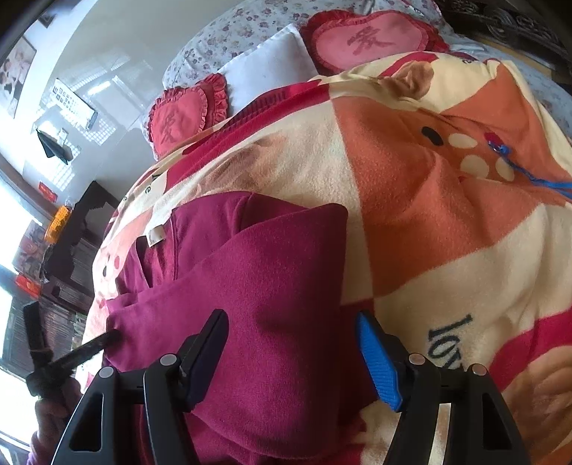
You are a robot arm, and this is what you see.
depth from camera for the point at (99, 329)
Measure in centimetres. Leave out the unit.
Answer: 33.5
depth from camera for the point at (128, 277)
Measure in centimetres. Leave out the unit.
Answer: 30.5
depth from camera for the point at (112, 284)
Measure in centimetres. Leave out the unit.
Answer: 37.2
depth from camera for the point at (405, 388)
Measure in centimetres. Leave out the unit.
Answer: 5.7
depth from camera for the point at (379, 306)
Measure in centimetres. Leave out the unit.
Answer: 14.0
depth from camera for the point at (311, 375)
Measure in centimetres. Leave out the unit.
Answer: 10.4
